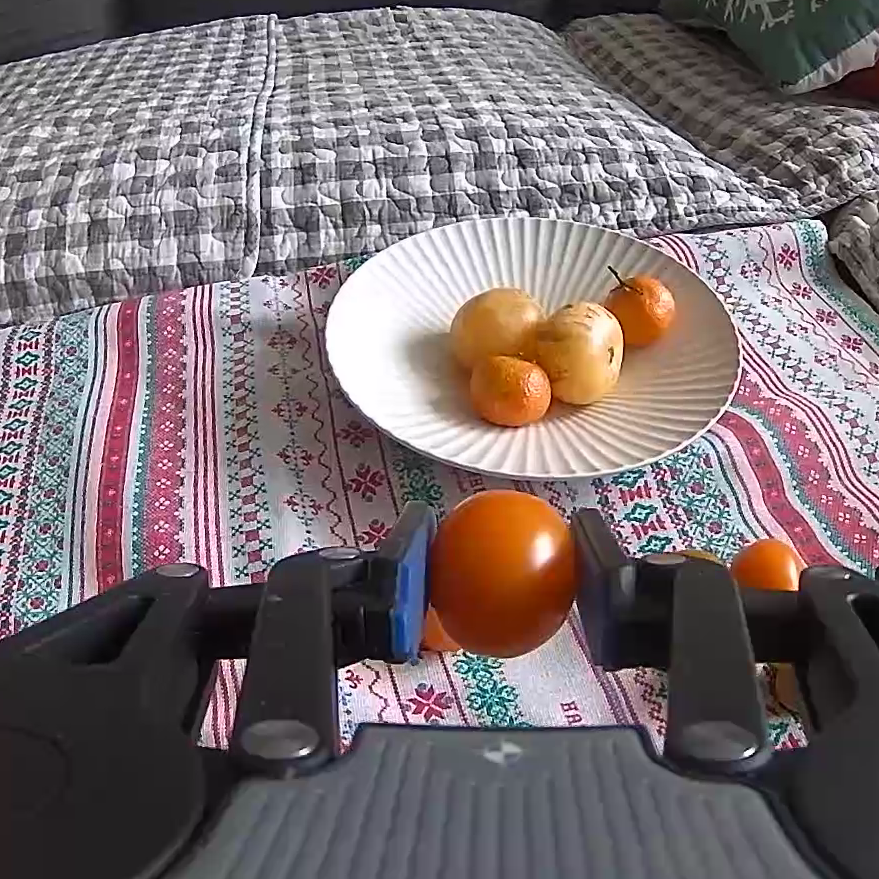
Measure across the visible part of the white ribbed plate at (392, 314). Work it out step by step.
True size ≈ 21.0 cm
Opposite edges: (327, 349), (739, 349)
Apparent size = 739 − 327 = 412 px
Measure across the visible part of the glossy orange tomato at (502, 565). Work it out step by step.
True size ≈ 3.1 cm
Opposite edges: (502, 490), (502, 657)
Apparent size = 657 − 490 = 167 px
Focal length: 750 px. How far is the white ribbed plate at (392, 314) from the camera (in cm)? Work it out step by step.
Depth = focal length × true size / apparent size = 750 × 21.0 / 412 = 38.2 cm
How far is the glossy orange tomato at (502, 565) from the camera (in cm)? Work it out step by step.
Depth = focal length × true size / apparent size = 750 × 3.1 / 167 = 13.9 cm
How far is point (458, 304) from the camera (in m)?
0.434
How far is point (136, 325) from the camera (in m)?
0.414
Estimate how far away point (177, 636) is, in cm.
7.8
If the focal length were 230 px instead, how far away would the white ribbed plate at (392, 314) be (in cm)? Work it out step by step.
Depth = focal length × true size / apparent size = 230 × 21.0 / 412 = 11.7 cm
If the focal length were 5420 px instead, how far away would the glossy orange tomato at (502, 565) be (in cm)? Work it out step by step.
Depth = focal length × true size / apparent size = 5420 × 3.1 / 167 = 100.6 cm
